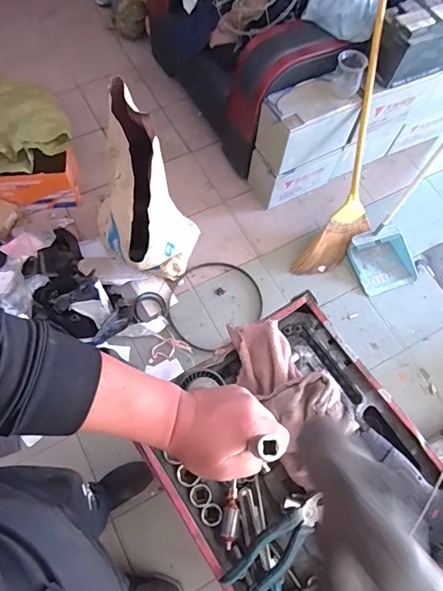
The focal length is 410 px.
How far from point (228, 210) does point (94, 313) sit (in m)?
0.725

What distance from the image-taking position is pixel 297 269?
1.651 m

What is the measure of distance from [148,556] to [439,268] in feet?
5.081

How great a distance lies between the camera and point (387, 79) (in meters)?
1.434

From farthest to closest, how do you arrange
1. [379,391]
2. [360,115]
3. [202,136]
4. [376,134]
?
[202,136] > [376,134] > [360,115] > [379,391]

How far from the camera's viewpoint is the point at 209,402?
0.431 metres

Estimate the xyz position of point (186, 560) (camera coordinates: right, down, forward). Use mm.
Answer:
(-110, 844, 1250)

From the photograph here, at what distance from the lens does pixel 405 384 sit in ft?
4.927

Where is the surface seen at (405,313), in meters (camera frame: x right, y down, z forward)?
(0.726, 0.075, 1.620)

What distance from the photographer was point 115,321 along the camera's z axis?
145.9 cm

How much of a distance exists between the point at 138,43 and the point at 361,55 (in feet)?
3.810

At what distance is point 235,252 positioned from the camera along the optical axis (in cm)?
169.0

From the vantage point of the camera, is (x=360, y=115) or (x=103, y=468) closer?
(x=103, y=468)

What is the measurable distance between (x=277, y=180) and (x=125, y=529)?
1.374 metres

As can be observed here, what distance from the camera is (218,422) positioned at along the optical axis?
410mm

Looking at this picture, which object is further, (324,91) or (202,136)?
(202,136)

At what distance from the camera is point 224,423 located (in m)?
0.408

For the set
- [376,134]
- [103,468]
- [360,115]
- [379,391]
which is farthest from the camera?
[376,134]

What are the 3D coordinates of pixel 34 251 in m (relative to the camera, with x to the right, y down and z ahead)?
(-0.691, -0.161, 1.506)

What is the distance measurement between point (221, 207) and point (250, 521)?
138.0cm

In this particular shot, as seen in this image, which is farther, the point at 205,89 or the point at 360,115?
the point at 205,89

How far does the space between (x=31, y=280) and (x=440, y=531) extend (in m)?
1.354

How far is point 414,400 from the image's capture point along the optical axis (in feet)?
4.856
